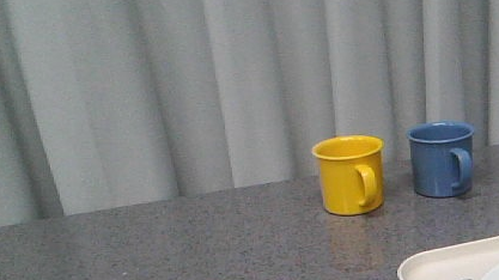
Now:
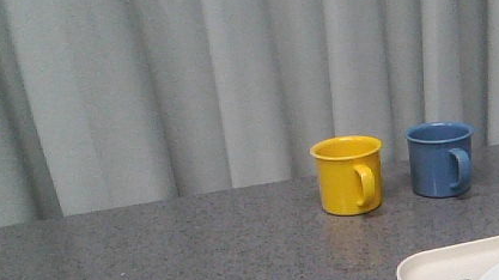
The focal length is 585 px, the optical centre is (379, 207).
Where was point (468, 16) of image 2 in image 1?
[469, 15]
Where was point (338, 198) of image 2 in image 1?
[339, 197]
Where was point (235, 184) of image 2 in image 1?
[236, 184]
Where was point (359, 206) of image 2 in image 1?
[361, 206]
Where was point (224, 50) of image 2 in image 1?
[225, 50]
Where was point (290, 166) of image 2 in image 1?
[291, 166]
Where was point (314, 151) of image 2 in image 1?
[315, 150]
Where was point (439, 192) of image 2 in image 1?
[441, 191]
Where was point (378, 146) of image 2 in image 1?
[380, 146]
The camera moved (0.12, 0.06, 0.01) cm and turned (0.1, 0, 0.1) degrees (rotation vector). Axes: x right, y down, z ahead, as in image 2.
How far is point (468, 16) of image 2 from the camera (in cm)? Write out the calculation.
Same point in image 1: (469, 15)
Lens distortion: small
With the camera's turn undone = (469, 15) rotated by (-0.1, 0, -0.1) degrees = (469, 16)
Disparity in x = 469 - 468 = 1 px, too small to triangulate
Depth by eye: about 75.0 cm
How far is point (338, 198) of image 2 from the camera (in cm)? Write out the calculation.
Same point in image 1: (339, 197)
Lens distortion: small
With the camera's turn undone = (339, 197) rotated by (-0.1, 0, -0.1) degrees = (339, 198)
Disparity in x = 339 - 338 = 1 px, too small to triangulate
Depth by eye: about 62.5 cm
